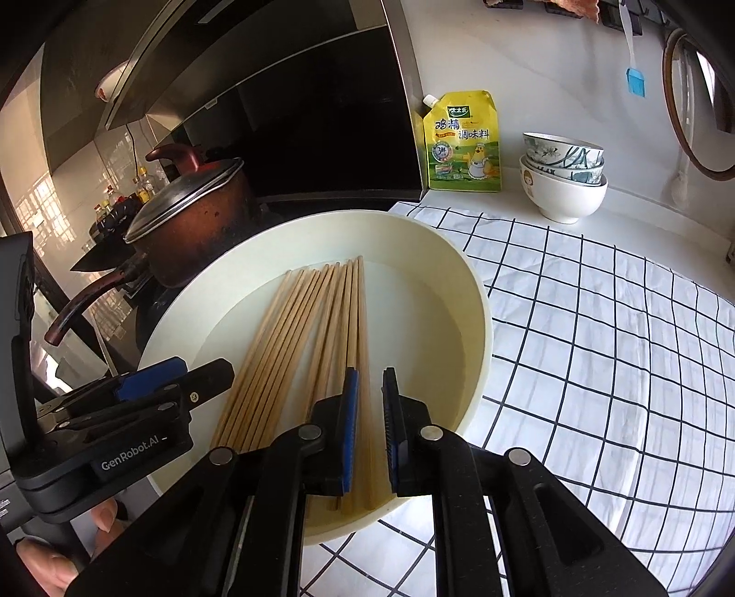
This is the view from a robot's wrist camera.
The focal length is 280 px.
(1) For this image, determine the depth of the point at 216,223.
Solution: approx. 27.3 centimetres
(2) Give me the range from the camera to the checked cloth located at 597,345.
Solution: approx. 19.4 centimetres
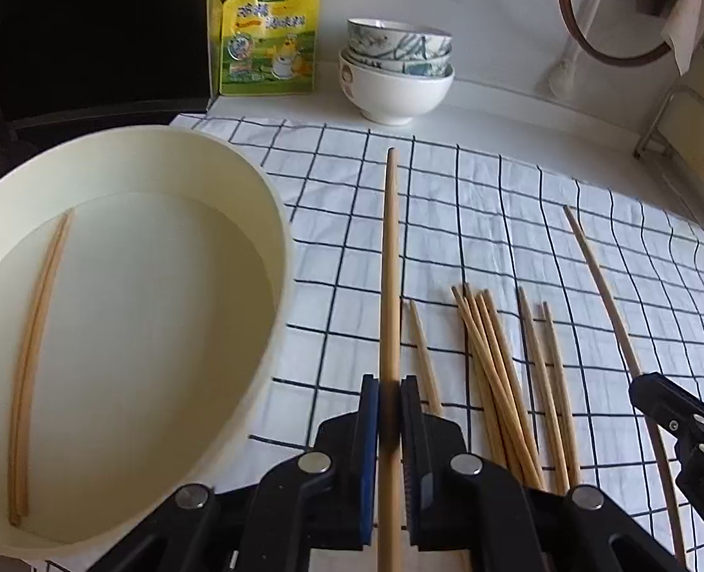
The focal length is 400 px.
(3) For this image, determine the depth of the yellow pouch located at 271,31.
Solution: approx. 42.2 centimetres
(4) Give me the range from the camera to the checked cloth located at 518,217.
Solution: approx. 35.6 centimetres
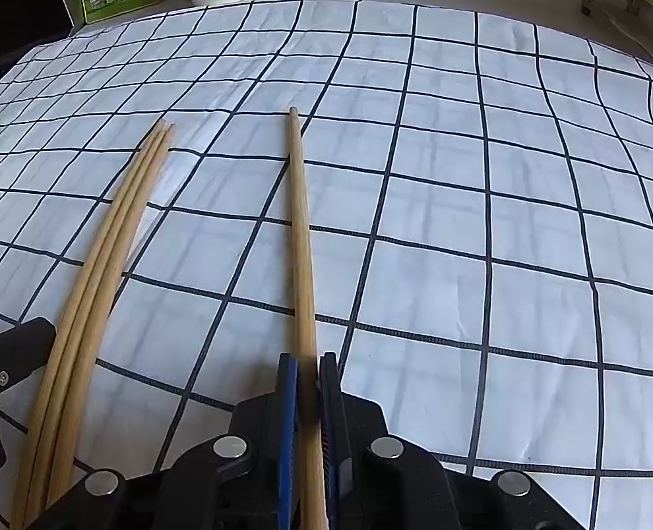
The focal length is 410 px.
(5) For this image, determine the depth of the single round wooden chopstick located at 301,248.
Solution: approx. 15.6 centimetres
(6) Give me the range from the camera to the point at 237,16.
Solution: approx. 29.9 centimetres
